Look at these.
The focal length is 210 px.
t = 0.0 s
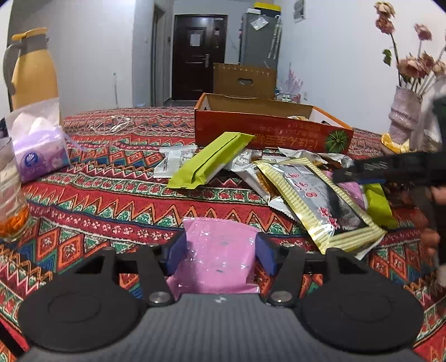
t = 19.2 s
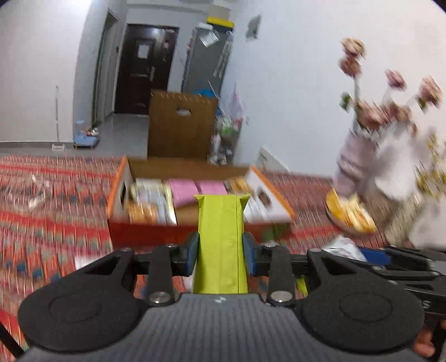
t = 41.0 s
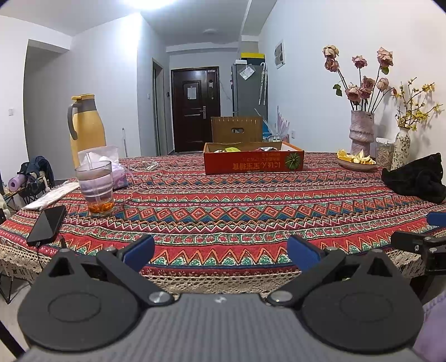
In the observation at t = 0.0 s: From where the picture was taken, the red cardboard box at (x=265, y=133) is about 372 mm away.
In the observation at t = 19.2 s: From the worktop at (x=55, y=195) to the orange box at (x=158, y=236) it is 288 mm.
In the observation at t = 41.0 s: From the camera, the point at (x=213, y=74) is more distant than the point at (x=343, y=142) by 3362 mm.
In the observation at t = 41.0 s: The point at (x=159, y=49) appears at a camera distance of 3558 mm.
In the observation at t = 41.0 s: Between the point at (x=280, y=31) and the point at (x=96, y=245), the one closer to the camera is the point at (x=96, y=245).
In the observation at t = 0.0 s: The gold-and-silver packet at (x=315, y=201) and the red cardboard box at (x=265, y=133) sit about 197 mm from each other.
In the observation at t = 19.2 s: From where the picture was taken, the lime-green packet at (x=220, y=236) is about 147 mm away.
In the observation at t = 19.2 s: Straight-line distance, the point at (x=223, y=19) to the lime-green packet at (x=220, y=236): 3862 mm.
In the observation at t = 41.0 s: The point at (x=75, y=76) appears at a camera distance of 2453 mm.
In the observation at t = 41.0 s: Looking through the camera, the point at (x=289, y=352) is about 36 mm away.
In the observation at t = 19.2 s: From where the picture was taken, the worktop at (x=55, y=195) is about 363 mm away.
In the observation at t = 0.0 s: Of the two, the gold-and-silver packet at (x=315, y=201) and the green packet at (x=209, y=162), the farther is the green packet.
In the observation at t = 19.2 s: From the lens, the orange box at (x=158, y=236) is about 307 mm away.
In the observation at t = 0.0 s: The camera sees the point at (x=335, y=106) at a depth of 1272 mm.
